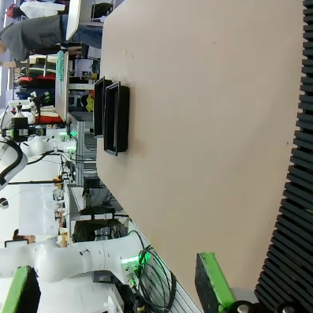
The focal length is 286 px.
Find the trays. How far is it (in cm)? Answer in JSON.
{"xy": [117, 118], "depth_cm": 71.3}
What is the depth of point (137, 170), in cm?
66.2
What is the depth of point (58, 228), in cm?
262.0
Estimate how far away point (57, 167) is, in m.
3.128
